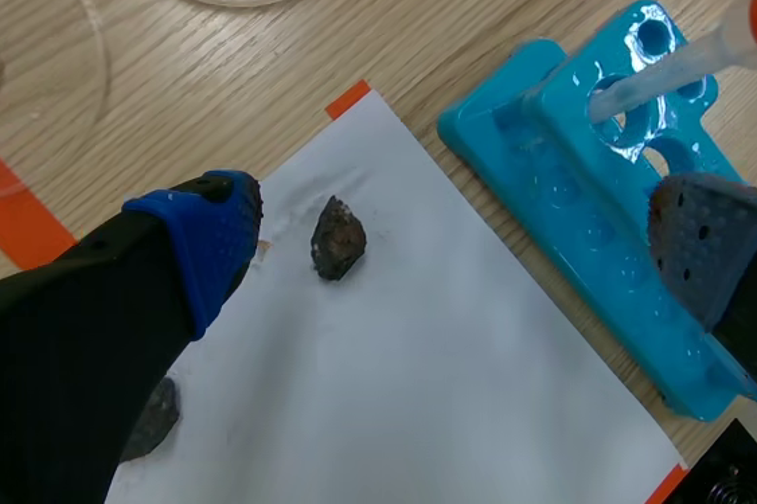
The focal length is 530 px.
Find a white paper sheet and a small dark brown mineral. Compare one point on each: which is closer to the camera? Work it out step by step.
White paper sheet: at (425, 379), depth: about 20.2 cm
Small dark brown mineral: at (339, 241), depth: about 18.0 cm
Comparison: 18.0 < 20.2
Closer to the camera: small dark brown mineral
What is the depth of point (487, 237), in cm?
21.0
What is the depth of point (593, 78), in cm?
14.2
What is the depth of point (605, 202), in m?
0.15
